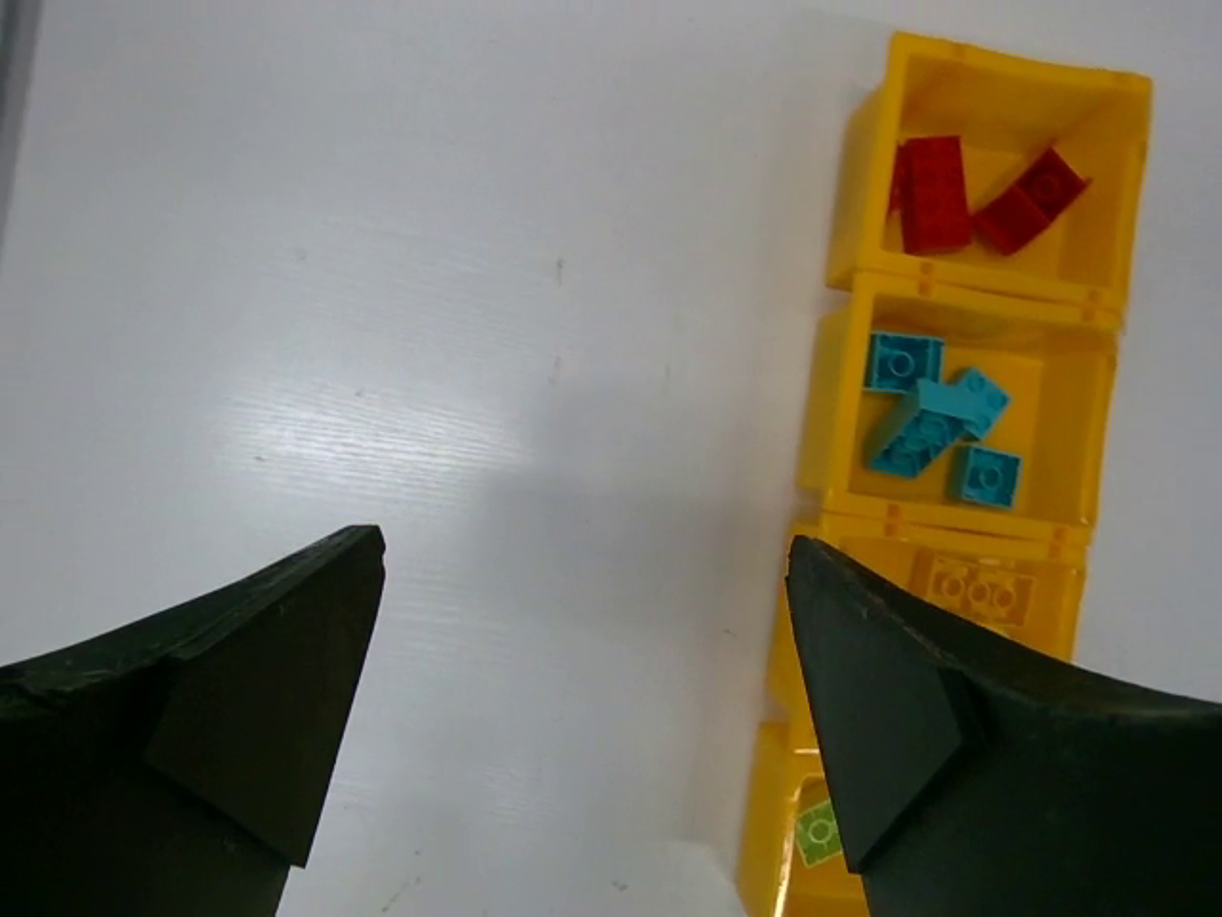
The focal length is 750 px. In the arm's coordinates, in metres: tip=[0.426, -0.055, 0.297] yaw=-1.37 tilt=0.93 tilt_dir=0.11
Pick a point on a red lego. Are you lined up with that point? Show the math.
Red lego: at (936, 191)
Spot straight below the gripper: (543, 512)
Gap right in the image ~ 0.220 m
Gap up in the image ~ 0.183 m
Image right, in the arm's axes = (cos(yaw), sin(yaw)) = (cos(-1.37), sin(-1.37)) = (0.199, -0.980)
Image up, in the arm's axes = (-sin(yaw), cos(yaw)) = (0.980, 0.199)
Move = gap right * image right + gap up * image up = 0.220 * (0.199, -0.980) + 0.183 * (0.980, 0.199) = (0.223, -0.179) m
New position = tip + move = (0.426, -0.055) + (0.223, -0.179) = (0.649, -0.234) m
Length of the move = sqrt(0.223**2 + (-0.179)**2) = 0.286 m
Lined up (within 0.02 m)? 0.286 >= 0.02, so no
